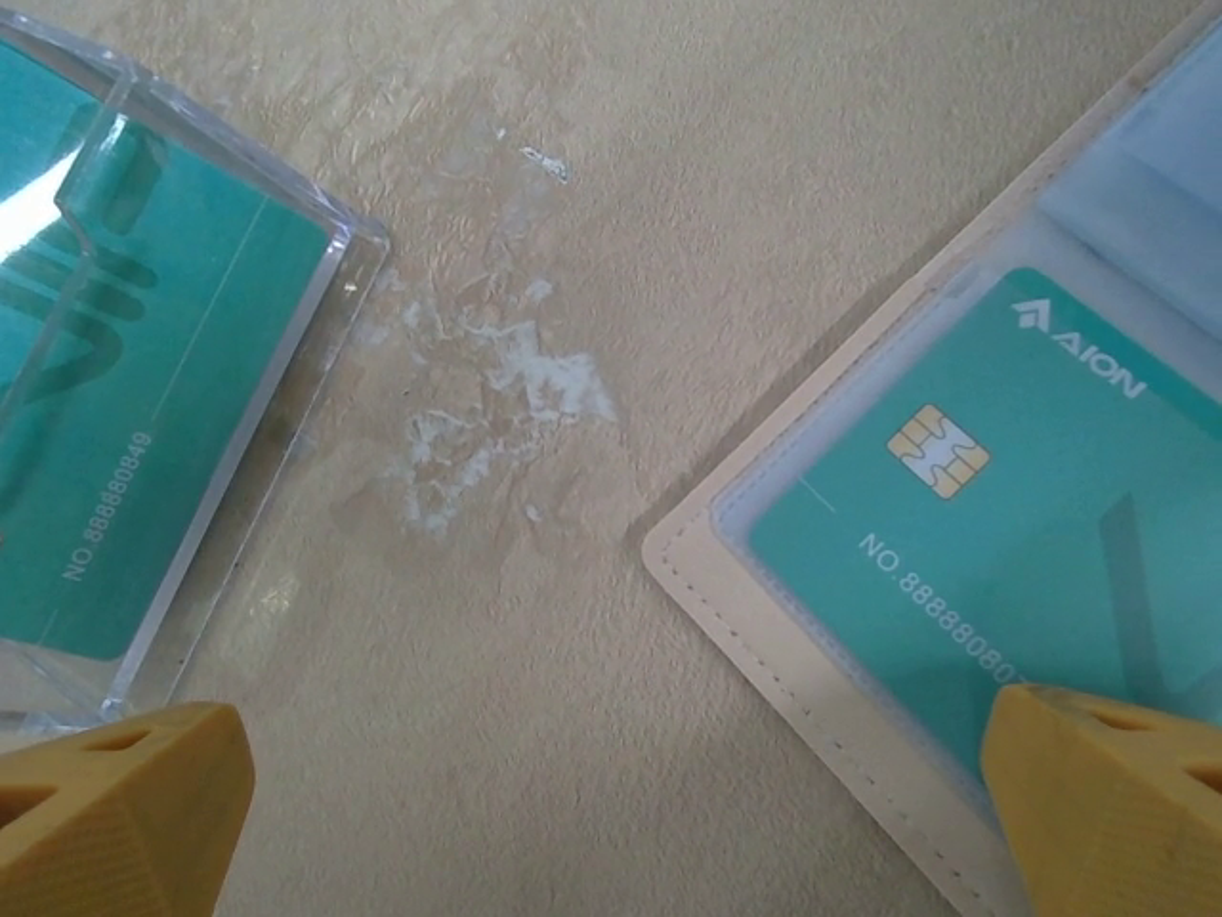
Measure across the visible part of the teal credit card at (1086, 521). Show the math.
Real span ≈ 5.8 cm
Opposite edges: (900, 708), (1211, 397)
Span in the image = √((1211 - 900)² + (708 - 397)²) = 440 px
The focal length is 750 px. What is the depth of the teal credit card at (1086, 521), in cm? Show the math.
Distance from the camera = focal length · real span / span in the image = 750 · 5.8 / 440 = 9.9 cm
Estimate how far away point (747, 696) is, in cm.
11.0
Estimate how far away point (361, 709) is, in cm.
12.6
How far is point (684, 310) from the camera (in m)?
0.126
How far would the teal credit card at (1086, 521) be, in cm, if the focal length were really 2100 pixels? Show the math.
Distance from the camera = focal length · real span / span in the image = 2100 · 5.8 / 440 = 27.7 cm
